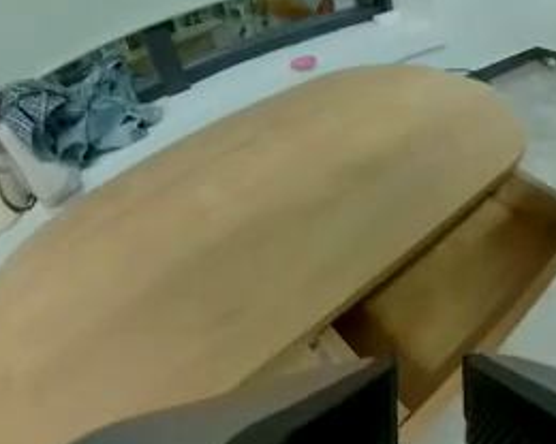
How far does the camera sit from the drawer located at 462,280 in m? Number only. 0.342
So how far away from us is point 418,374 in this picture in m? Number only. 0.298
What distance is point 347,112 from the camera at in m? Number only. 0.512
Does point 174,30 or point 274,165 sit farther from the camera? point 174,30
